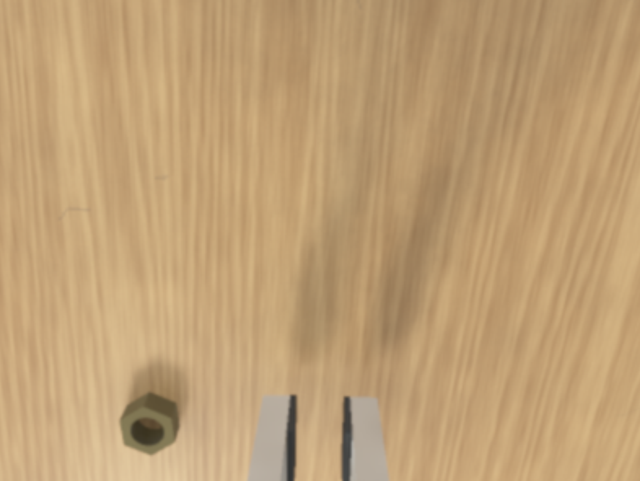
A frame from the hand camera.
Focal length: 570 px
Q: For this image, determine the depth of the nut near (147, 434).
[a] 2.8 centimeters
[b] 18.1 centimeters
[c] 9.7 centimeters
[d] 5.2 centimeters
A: [b]
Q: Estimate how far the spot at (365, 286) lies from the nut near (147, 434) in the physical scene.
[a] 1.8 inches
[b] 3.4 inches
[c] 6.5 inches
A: [b]
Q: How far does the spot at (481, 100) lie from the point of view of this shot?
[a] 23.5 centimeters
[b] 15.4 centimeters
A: [b]
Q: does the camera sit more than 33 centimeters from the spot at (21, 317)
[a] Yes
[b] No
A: [b]
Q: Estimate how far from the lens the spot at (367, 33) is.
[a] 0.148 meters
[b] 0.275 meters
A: [a]
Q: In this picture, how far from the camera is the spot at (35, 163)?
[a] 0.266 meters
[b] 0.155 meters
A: [b]
